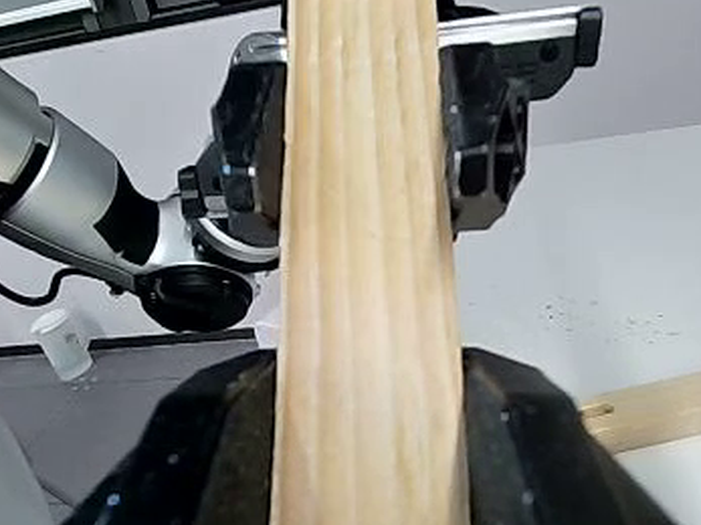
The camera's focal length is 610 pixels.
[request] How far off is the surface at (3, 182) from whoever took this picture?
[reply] Depth: 323 millimetres.
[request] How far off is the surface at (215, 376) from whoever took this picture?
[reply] Depth: 85 millimetres.
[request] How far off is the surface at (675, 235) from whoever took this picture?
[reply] Depth: 528 millimetres.
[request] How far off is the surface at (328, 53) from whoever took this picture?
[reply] Depth: 125 millimetres.
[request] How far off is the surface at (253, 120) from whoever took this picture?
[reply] Depth: 124 millimetres.
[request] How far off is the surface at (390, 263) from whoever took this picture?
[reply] Depth: 103 millimetres.
